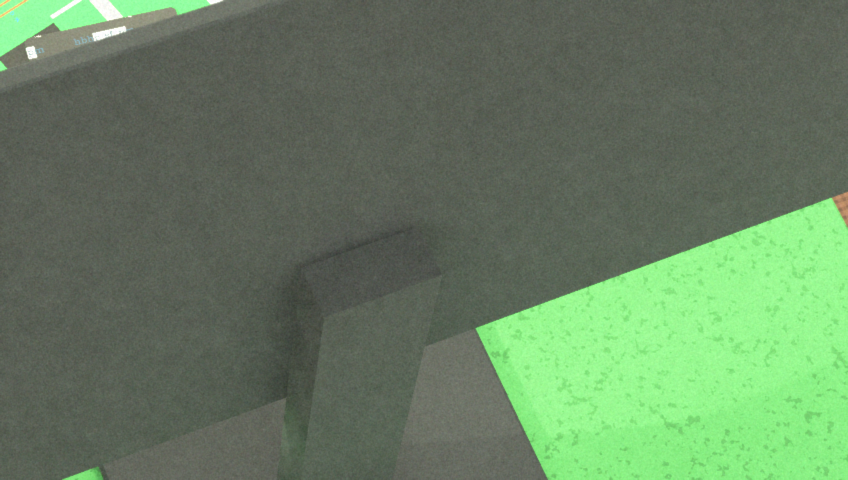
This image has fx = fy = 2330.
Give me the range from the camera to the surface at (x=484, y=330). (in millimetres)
I'd estimate 1298 millimeters.
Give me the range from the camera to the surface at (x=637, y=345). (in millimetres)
I'd estimate 1303 millimeters.
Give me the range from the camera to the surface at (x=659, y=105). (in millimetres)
I'd estimate 1006 millimeters.
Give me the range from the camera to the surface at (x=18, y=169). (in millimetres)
I'd estimate 817 millimeters.
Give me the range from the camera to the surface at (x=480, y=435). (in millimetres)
I'd estimate 1259 millimeters.
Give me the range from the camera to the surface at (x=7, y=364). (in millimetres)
I'd estimate 959 millimeters.
